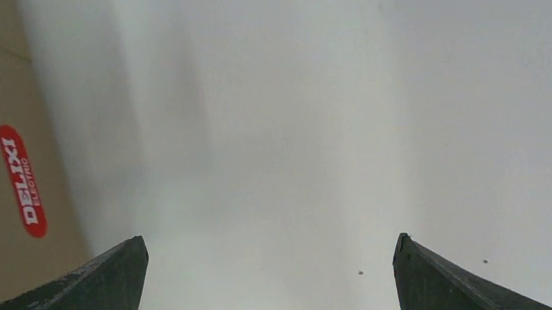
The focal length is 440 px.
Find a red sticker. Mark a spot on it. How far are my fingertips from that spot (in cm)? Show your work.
Where the fingertips would meet: pixel (269, 248), depth ≈ 14.9 cm
Red sticker: pixel (21, 180), depth ≈ 28.9 cm
Forward = object depth − fingertip depth = 28.9 − 14.9 = 14.0 cm
Right of the fingertips ≈ -16.7 cm
Down from the fingertips ≈ -2.9 cm
Straight-line distance = √(forward² + right² + down²) = √(14.0² + (-16.7)² + (-2.9)²) = 22.0 cm
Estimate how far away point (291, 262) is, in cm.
33.9
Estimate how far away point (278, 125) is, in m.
0.339
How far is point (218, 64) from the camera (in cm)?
34.3
